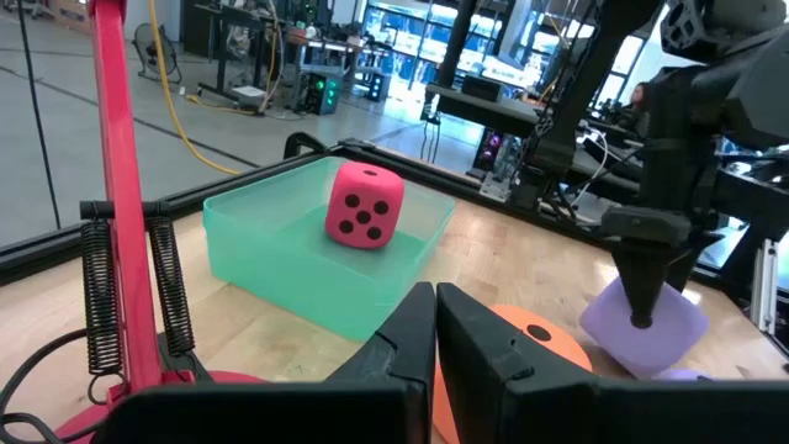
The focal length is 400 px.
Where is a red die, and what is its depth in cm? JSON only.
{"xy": [364, 205], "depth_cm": 44.6}
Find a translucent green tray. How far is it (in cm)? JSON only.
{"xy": [265, 241], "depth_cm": 32.0}
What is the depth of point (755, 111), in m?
0.262
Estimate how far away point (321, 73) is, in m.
4.193
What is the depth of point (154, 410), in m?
0.035
